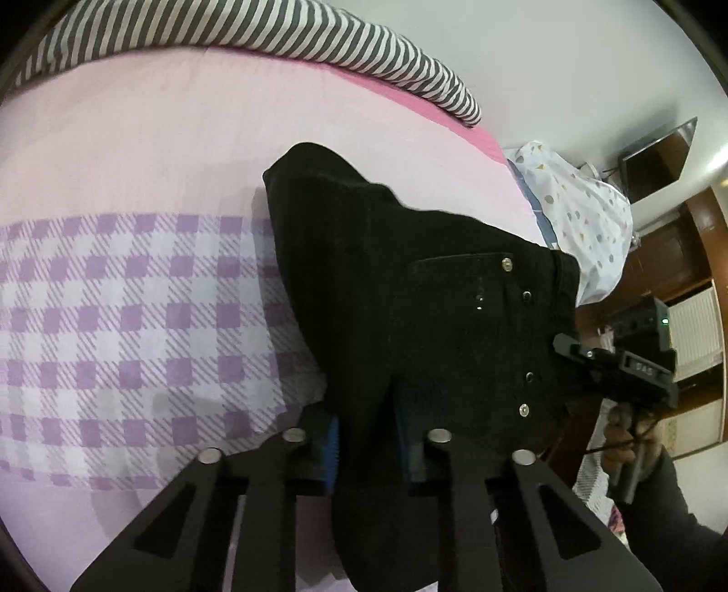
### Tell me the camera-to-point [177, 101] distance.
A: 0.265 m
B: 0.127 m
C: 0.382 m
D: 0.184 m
B: 0.127 m

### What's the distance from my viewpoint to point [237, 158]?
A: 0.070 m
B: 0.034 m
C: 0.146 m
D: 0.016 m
C: 0.146 m

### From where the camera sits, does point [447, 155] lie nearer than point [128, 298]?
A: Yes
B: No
B: No

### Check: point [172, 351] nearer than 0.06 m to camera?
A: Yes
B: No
B: No

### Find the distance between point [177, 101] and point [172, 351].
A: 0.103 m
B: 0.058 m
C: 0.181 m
C: 0.181 m

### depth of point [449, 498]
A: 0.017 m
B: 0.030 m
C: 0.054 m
C: 0.054 m

